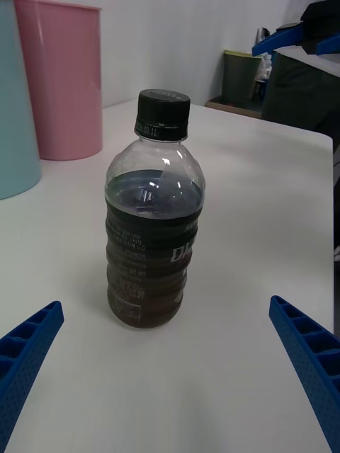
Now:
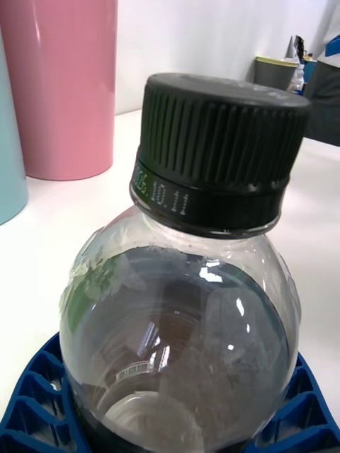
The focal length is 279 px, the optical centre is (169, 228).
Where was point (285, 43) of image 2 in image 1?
[253, 36]
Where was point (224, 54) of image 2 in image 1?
[193, 50]
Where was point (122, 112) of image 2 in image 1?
[107, 105]
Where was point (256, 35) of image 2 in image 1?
[222, 30]
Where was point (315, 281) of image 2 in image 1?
[254, 214]
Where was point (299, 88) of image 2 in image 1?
[267, 77]
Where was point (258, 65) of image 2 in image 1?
[226, 58]
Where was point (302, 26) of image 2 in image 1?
[268, 18]
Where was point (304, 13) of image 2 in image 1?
[268, 7]
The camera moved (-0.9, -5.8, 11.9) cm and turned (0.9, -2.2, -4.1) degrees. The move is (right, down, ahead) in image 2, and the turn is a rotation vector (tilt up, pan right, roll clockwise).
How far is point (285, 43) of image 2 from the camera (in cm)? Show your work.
Match in image 1: (253, 36)
Lens distortion: small
Corrected for the turn = (253, 36) rotated by (-0.9, 2.2, 4.1) degrees = (277, 47)
Disparity in x = 277 - 285 = -8 px, too small to triangulate
Depth by eye ~ 170.4 cm
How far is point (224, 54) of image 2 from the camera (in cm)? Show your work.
Match in image 1: (193, 50)
Lens distortion: small
Corrected for the turn = (193, 50) rotated by (-0.9, 2.2, 4.1) degrees = (216, 58)
Disparity in x = 216 - 224 = -8 px, too small to triangulate
Depth by eye ~ 103.4 cm
